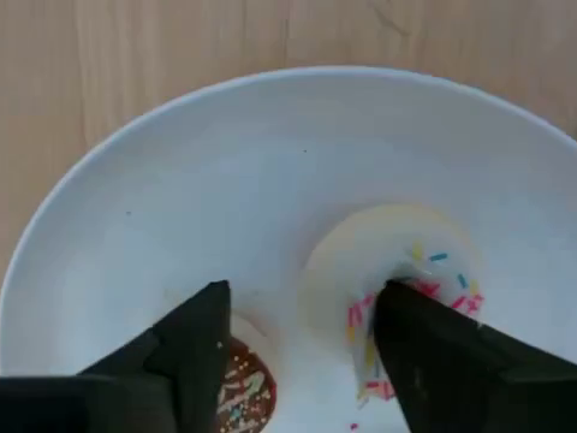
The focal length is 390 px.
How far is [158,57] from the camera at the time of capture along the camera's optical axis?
0.107 m

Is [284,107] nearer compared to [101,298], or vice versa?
[284,107]

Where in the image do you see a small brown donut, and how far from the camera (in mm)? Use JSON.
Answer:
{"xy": [244, 391], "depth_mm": 113}

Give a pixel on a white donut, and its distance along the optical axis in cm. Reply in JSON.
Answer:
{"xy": [391, 257], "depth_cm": 11.1}

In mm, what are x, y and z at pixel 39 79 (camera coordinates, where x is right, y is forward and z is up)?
(-73, 109, 40)

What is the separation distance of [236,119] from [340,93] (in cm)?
2.8

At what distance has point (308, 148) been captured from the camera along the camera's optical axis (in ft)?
0.365

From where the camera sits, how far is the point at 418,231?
0.112m

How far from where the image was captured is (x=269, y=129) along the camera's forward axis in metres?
0.107

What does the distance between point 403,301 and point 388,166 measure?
0.041 meters

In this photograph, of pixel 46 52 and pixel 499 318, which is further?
pixel 499 318

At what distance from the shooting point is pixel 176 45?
0.106 metres

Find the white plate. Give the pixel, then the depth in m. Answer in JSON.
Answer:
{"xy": [116, 229], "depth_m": 0.116}

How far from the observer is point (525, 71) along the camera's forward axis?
11.6 cm

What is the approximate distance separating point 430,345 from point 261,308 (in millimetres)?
66

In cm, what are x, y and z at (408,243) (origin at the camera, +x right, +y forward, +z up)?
(3.3, 11.2, -0.8)

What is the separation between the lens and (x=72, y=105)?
0.112 metres

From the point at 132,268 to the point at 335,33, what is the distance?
9.4 cm

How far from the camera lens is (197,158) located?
110mm
